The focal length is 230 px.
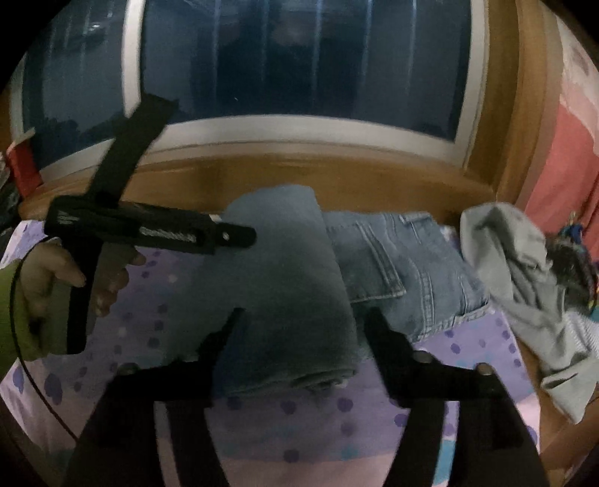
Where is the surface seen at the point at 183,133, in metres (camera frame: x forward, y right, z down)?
(0.396, -0.250, -0.245)

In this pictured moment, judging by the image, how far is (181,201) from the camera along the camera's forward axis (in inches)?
15.12

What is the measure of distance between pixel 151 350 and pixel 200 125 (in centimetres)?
42.0

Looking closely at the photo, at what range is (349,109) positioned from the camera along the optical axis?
1.330 feet

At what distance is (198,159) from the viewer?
0.36 m

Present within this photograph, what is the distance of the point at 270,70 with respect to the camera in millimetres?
351

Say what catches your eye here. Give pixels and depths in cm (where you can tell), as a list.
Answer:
- wooden ledge [337,172]: 39.1 cm
- jeans [292,281]
- crumpled grey garment [524,270]

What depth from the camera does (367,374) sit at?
0.632 ft

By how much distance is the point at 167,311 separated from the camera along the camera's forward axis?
0.23m

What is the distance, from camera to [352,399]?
174mm

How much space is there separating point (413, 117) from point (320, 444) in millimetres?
585

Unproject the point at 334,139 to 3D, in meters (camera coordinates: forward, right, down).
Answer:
(0.439, 0.068, -0.230)

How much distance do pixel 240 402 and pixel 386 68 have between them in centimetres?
59.9

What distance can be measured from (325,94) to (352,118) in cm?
7.6

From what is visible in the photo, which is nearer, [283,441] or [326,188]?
[283,441]

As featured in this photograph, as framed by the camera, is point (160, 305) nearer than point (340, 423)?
No

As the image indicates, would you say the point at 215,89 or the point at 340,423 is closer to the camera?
the point at 340,423

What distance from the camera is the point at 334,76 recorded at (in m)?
0.37
